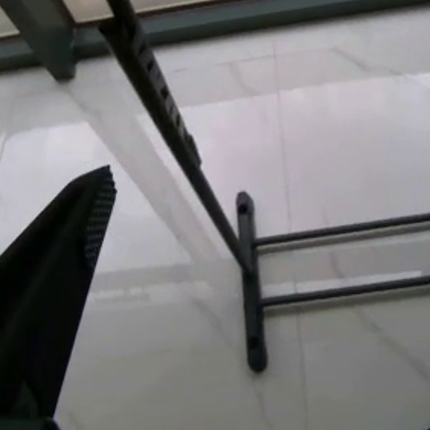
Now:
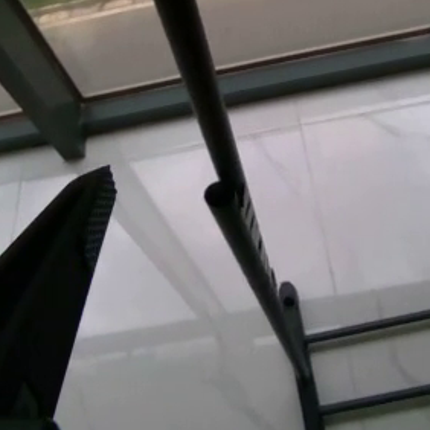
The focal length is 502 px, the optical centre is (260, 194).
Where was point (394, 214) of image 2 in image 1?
[351, 138]
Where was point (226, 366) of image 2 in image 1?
[182, 263]
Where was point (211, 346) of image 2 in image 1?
[171, 245]
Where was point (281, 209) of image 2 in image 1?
[247, 130]
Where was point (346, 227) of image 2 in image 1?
[306, 149]
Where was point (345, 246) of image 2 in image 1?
[302, 165]
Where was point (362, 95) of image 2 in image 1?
[335, 30]
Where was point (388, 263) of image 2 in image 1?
[340, 181]
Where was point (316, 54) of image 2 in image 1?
out of view
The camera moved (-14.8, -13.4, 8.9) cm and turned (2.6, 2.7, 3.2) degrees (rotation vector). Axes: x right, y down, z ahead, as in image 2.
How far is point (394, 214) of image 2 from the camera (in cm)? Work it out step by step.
Match in image 1: (351, 138)
Lens distortion: small
With the camera's turn undone = (351, 138) rotated by (-2.6, -2.7, -3.2) degrees = (324, 157)
Parallax in x = 324 - 394 = -70 px
Pixels from centre = 324 - 260 = 64 px
Depth = (focal length × move right - pixels from centre × move ahead) / parallax = (502 × (-14.8) - 64 × 8.9) / (-70) = (-7429.6 - 569.6) / (-70) = -7999.2 / (-70) = 114.3 cm
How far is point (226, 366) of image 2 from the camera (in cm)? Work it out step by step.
Match in image 1: (182, 263)
Lens distortion: small
With the camera's turn undone = (182, 263) rotated by (-2.6, -2.7, -3.2) degrees = (162, 292)
Parallax in y = 292 - 366 = -74 px
Pixels from centre = 292 - 194 = 98 px
Depth = (focal length × move down - pixels from centre × move ahead) / parallax = (502 × (-13.4) - 98 × 8.9) / (-74) = (-6726.8 - 872.2) / (-74) = -7599 / (-74) = 102.7 cm
